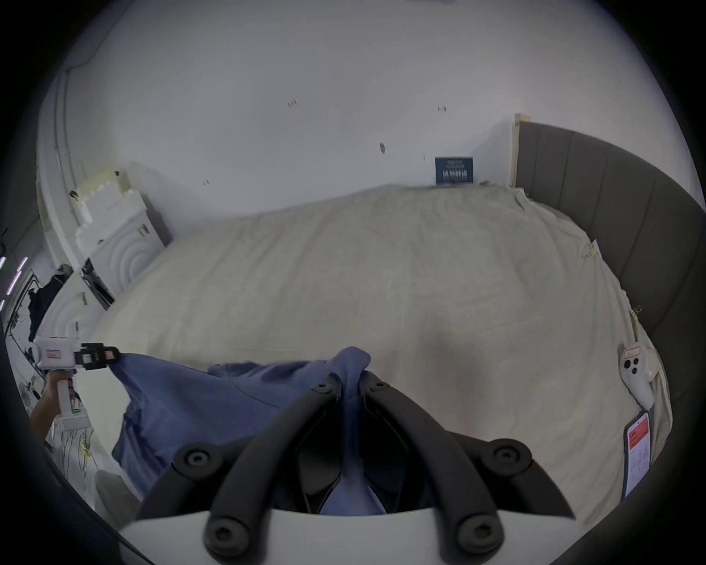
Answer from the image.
Question: Looking at this photo, is pixel (418, 367) or pixel (360, 326) farther from where the picture was taken?
Answer: pixel (360, 326)

Question: So is pixel (423, 393) further from the camera than 10 centimetres, would you say?
Answer: yes

Question: Estimate depth: pixel (273, 231). A rough figure will do. Write numbers in words.
Answer: seventy-one centimetres

Question: Need depth of pixel (237, 288) from the camera. A rough figure will do. Write numbers in words.
Answer: forty-eight centimetres

Question: How far back from the lens is pixel (174, 224)? A rough figure will do. Write numbers in words.
Answer: one hundred thirteen centimetres

Question: How far off is pixel (531, 259) from whoever took this picture? A rough figure will do. Write numbers in words.
Answer: thirty-four centimetres

Question: Any idea how far pixel (360, 326) is from pixel (423, 393)? A rough figure will do. Write numbers in words.
Answer: fifteen centimetres

